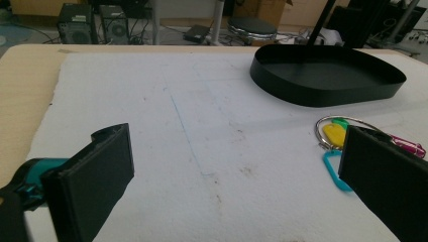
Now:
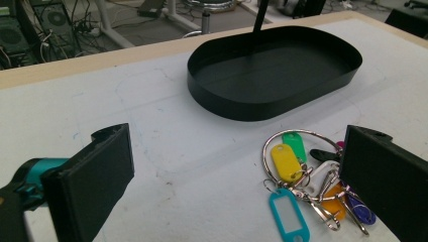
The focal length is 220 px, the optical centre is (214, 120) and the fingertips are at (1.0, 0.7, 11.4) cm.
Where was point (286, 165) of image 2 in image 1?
[337, 136]
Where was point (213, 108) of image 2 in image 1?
[273, 90]
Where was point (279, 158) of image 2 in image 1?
[330, 132]
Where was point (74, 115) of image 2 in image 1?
[162, 77]
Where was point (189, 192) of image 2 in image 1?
[256, 139]
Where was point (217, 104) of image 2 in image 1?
[278, 87]
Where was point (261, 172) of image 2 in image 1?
[315, 139]
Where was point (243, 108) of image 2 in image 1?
[301, 92]
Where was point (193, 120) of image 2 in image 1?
[255, 96]
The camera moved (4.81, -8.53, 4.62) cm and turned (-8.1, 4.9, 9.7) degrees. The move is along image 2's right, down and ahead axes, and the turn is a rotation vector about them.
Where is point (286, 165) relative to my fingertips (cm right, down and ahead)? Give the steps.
Same point in image 1: (337, 136)
Lens distortion: small
Corrected for the turn = (337, 136) rotated by (8.1, -4.9, -9.7) degrees = (312, 86)
Parallax in y = 86 - 165 = -79 px
Pixels from centre = 86 - 120 = -34 px
Depth = (focal length * move down - pixels from centre * move ahead) / parallax = (220 * (-8.53) - (-34) * 4.62) / (-79) = (-1876.6 - (-157.08)) / (-79) = -1719.52 / (-79) = 21.8 cm
Right of the camera = (x - centre x) * depth / focal length = (286 - 214) * 21.8 / 220 = 7.1 cm
Down from the camera = (y - centre y) * depth / focal length = (165 - 120) * 21.8 / 220 = 4.5 cm
From the fingertips = (right, down, depth) - fingertips = (7.1, 4.5, 21.8) - (1.0, 0.7, 11.4) = (6.1, 3.8, 10.4) cm
Between the fingers? no
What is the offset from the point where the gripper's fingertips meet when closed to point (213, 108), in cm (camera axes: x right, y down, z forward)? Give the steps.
Same point in image 1: (273, 90)
Lens distortion: small
Corrected for the turn = (273, 90) rotated by (8.1, -4.9, -9.7) degrees = (246, 50)
Parallax in y = 50 - 108 = -58 px
Pixels from centre = 50 - 120 = -70 px
Depth = (focal length * move down - pixels from centre * move ahead) / parallax = (220 * (-8.53) - (-70) * 4.62) / (-58) = (-1876.6 - (-323.4)) / (-58) = -1553.2 / (-58) = 26.8 cm
Right of the camera = (x - centre x) * depth / focal length = (213 - 214) * 26.8 / 220 = -0.1 cm
Down from the camera = (y - centre y) * depth / focal length = (108 - 120) * 26.8 / 220 = -1.5 cm
From the fingertips = (right, down, depth) - fingertips = (-0.1, -1.5, 26.8) - (1.0, 0.7, 11.4) = (-1.1, -2.2, 15.4) cm
Between the fingers? no
